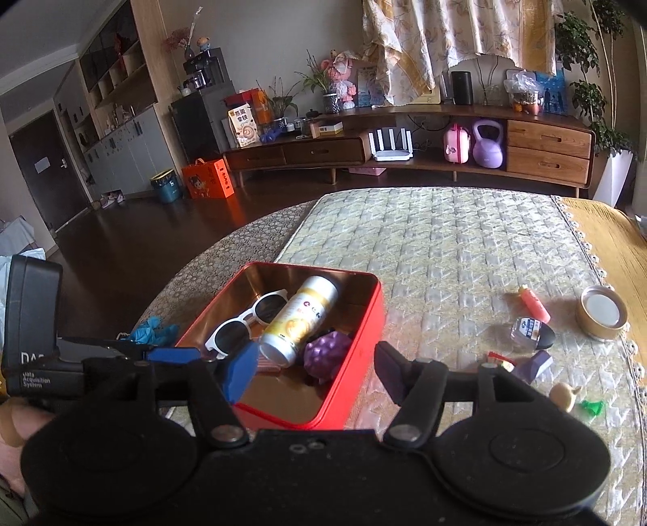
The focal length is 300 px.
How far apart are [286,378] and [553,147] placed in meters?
1.626

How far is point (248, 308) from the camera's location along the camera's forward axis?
39.6cm

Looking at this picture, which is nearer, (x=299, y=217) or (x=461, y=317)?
(x=461, y=317)

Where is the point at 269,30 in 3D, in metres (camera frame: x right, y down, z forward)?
(-0.343, -1.763, 1.611)

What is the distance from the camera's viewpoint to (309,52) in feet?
5.352

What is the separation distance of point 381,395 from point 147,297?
1.542 meters

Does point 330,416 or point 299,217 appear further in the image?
point 299,217

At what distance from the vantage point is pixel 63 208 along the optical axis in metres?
3.524

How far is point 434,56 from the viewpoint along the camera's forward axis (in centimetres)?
124.5

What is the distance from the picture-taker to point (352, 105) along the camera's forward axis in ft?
5.692

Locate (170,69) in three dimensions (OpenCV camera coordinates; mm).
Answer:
(-1378, -1929, 2068)

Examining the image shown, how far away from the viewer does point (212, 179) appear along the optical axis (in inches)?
85.49

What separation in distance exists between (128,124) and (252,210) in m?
2.057

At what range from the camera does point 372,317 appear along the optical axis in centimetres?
28.7

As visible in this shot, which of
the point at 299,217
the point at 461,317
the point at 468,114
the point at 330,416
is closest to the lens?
the point at 330,416

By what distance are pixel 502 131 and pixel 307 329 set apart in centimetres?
155.1

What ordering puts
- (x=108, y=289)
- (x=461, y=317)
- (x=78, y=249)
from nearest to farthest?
1. (x=461, y=317)
2. (x=108, y=289)
3. (x=78, y=249)

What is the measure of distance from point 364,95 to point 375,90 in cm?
9.6

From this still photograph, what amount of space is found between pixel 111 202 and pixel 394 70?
4052 millimetres

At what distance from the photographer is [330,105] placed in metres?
1.680

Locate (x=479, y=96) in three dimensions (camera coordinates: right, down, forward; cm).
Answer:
(96.5, -107.2, 137.3)

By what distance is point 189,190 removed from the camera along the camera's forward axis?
2.402 meters

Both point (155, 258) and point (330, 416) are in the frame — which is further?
point (155, 258)
